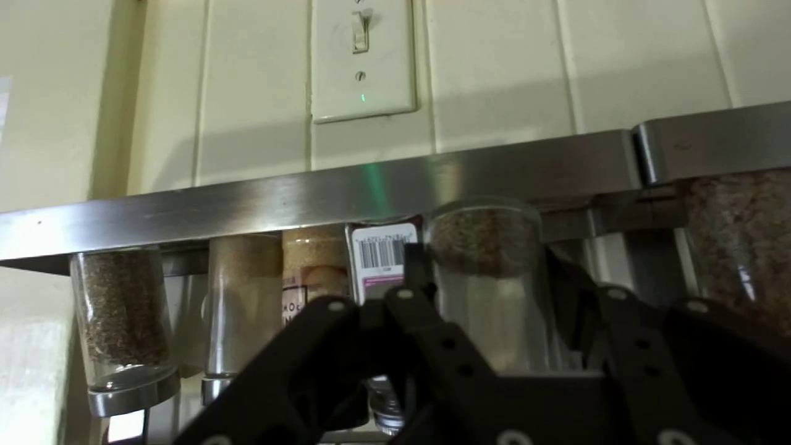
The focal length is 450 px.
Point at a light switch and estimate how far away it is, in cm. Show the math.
Pixel: (363, 51)
Endpoints: (311, 61), (413, 61)
Span in pixels = 413 - 311 = 102 px
Real span ≈ 7.1 cm
Depth = focal length * real span / span in pixels = 450 * 7.1 / 102 = 31.3 cm
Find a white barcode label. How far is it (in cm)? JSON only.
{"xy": [377, 241], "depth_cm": 20.3}
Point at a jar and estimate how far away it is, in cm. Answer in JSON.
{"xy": [116, 277], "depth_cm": 23.7}
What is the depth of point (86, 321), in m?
0.237
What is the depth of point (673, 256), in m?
0.237
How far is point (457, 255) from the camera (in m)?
0.162
